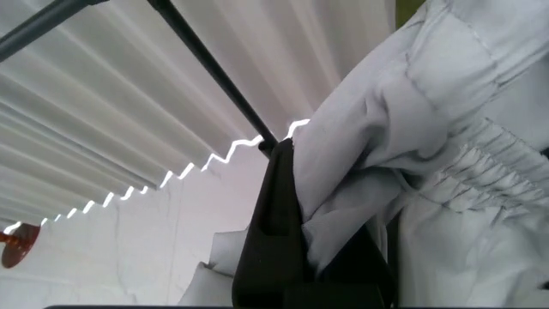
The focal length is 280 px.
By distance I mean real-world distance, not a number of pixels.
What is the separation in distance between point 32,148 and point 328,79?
62.67 inches

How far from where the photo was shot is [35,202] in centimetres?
200.3

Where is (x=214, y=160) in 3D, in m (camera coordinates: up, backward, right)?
(-0.029, -1.742, -0.360)

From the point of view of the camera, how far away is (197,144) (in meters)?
1.600

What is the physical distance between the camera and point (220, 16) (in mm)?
1041

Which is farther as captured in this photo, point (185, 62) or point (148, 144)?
point (148, 144)

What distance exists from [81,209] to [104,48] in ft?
5.200

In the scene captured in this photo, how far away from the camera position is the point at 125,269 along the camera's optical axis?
5.340 feet

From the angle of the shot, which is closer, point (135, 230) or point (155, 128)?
point (155, 128)

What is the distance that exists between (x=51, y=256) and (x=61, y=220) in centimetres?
30.5

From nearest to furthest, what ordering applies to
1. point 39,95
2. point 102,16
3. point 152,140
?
point 102,16, point 39,95, point 152,140

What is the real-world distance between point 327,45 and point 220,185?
966 millimetres

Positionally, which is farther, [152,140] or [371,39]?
[152,140]

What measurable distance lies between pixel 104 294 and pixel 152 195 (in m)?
0.625

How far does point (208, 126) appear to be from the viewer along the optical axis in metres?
1.516

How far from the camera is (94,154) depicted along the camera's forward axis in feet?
5.063

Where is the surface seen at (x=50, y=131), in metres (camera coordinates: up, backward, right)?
(0.118, -1.369, -1.104)

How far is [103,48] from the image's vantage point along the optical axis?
1074mm

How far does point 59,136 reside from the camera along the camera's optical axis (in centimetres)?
140.6

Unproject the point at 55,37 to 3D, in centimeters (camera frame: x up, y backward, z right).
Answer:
(42.9, -100.2, -79.0)

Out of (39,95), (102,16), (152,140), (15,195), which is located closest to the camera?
(102,16)

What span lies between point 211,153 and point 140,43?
74.6 centimetres

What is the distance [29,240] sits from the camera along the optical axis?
2245 mm
